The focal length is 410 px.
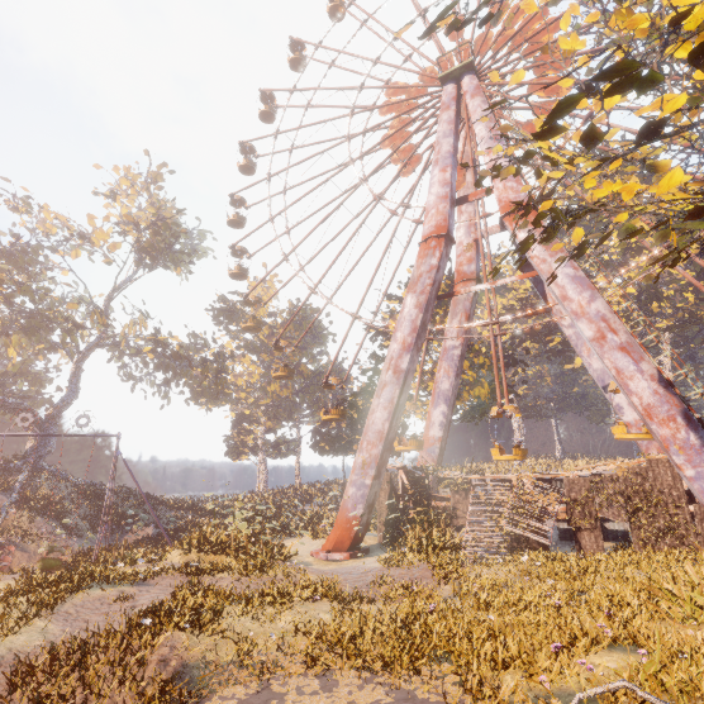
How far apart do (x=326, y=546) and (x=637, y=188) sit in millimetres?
17877

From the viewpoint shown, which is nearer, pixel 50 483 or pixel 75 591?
pixel 75 591

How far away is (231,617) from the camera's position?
9855 millimetres

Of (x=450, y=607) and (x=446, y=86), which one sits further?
(x=446, y=86)

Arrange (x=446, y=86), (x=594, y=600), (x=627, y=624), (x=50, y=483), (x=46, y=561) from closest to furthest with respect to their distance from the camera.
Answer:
(x=627, y=624)
(x=594, y=600)
(x=46, y=561)
(x=446, y=86)
(x=50, y=483)

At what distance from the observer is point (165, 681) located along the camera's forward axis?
7.51 metres

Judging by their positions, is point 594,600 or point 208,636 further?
point 594,600

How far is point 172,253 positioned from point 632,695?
4528cm

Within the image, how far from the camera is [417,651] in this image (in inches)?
352

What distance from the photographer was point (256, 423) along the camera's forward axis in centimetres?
5889

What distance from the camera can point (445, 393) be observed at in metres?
25.6

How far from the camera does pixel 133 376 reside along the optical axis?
154 ft

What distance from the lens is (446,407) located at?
83.8ft

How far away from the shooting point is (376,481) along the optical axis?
19123 millimetres

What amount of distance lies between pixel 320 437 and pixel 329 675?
164 feet

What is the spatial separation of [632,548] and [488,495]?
5.80 m

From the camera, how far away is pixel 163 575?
14330 mm

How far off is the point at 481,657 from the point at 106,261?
42.9m

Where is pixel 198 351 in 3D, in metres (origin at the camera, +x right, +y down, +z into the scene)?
(-21.57, -0.09, 57.69)

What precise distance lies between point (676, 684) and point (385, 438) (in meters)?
13.7

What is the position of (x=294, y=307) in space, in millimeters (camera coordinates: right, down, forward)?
(-8168, -6455, 58356)

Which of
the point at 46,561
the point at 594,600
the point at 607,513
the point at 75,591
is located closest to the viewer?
the point at 594,600

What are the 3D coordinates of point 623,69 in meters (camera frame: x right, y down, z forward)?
(3.74, -3.88, 5.44)
